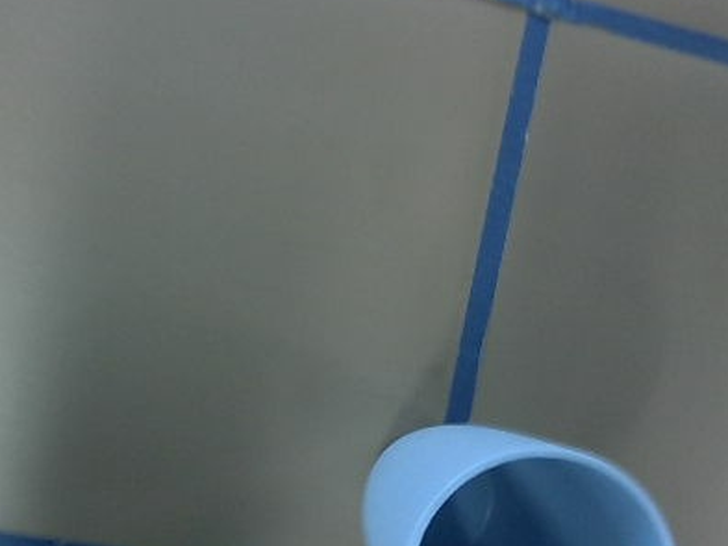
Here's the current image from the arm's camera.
(1) What depth would a depth sensor at the camera report for point (125, 328)? Tell me briefly.
Solution: 15.1 inches or so.
(2) Give the depth of point (147, 459) relative to the camera. Tell me briefly.
Solution: Approximately 15.1 inches.
(3) Report the point-to-point distance between point (147, 459) and point (577, 137). Tell me briefly.
Solution: About 9.9 inches.
